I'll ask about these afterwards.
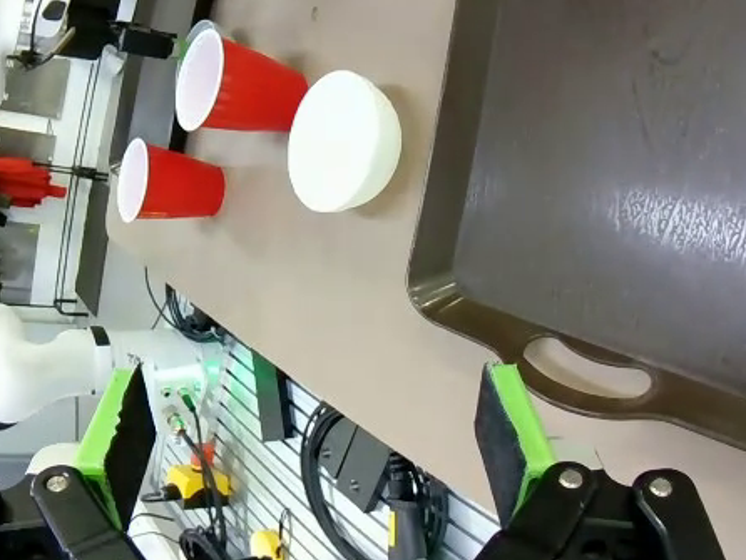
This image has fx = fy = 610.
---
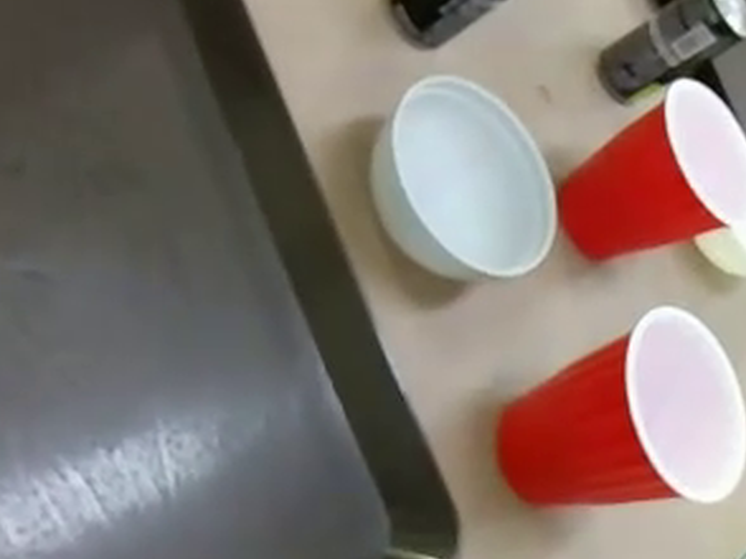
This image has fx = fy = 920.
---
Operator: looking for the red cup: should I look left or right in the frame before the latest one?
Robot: left
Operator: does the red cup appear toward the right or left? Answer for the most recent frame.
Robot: right
